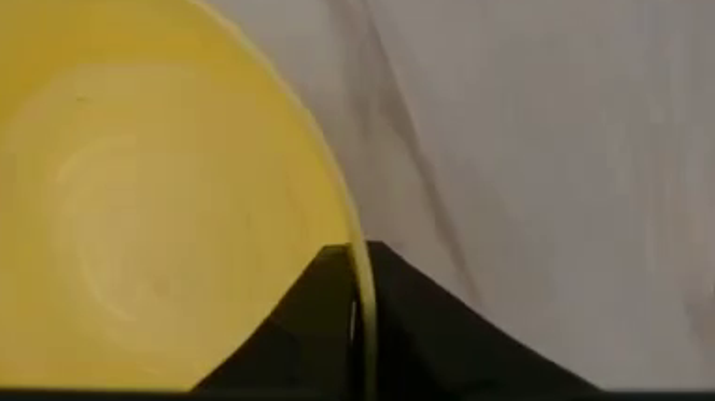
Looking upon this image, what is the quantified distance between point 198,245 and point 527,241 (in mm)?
80

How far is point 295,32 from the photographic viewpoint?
149mm

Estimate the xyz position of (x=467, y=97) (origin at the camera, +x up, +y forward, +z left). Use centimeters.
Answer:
(2.5, 15.2, -2.7)

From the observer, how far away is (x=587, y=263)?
156 mm

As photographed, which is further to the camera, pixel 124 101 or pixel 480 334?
pixel 124 101

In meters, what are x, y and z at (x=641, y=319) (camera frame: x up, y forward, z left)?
(-0.029, 0.157, -0.068)

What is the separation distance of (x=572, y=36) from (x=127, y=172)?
11.1cm

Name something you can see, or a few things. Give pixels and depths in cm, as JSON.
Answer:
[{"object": "yellow mini bowl", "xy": [43, 217], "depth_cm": 13.3}]

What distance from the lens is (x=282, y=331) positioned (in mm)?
72

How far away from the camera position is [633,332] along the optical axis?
0.157 metres

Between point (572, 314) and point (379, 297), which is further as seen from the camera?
point (572, 314)

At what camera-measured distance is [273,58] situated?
14.9 centimetres

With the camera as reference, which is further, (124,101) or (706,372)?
(706,372)

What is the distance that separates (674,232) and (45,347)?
0.496ft

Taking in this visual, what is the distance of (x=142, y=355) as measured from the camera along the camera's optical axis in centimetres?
13.8

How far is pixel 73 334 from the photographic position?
13.6 cm

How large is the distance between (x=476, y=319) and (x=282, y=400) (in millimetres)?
46

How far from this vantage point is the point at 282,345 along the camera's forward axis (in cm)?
6.8
